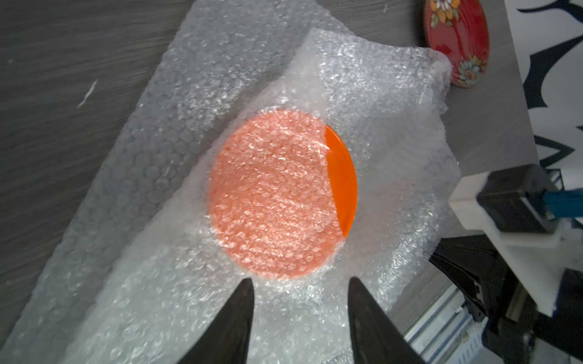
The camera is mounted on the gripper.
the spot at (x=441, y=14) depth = 31.1 cm
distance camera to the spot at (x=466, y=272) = 17.8 cm
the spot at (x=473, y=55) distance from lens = 33.8 cm
